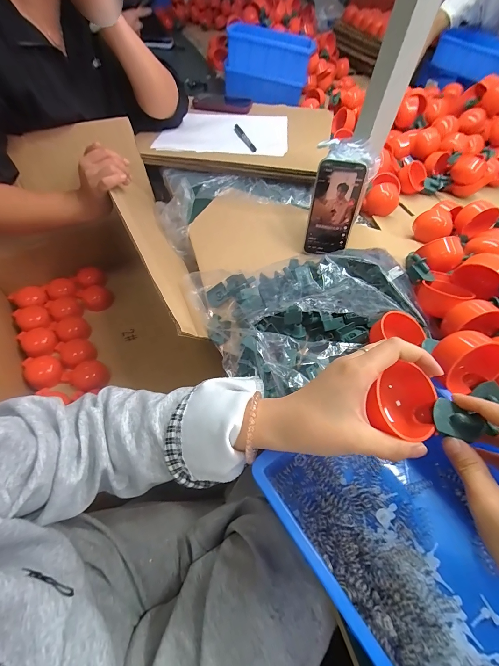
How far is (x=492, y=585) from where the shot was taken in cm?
26.9

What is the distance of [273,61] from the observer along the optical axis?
2.870 ft

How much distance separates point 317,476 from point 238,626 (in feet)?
0.522

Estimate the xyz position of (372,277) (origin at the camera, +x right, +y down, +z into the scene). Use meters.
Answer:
(0.179, -0.081, 0.423)

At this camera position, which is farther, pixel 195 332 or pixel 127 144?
pixel 127 144

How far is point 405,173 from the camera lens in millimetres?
650

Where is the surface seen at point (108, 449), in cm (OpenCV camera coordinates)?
(-13.2, 10.9, 27.1)

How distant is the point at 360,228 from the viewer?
58.6cm

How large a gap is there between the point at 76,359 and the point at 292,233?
1.677 ft

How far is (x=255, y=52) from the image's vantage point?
0.869 m

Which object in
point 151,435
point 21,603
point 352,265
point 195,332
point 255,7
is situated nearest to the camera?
point 21,603

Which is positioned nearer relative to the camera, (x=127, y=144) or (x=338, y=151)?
(x=338, y=151)

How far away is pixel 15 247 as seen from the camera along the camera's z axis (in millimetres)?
608

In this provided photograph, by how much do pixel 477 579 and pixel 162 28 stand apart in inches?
69.91

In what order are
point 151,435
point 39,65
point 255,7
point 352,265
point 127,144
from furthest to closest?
point 255,7 → point 127,144 → point 39,65 → point 352,265 → point 151,435

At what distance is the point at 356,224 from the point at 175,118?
0.555 m

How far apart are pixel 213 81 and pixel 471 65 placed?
0.911 metres

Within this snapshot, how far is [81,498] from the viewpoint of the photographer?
0.927ft

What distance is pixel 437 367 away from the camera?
0.723 ft

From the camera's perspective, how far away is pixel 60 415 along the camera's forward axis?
259 millimetres

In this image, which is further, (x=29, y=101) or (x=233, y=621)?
(x=29, y=101)

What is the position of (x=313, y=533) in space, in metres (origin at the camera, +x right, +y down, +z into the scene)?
(0.060, 0.189, 0.274)

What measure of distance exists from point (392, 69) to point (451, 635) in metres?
0.658
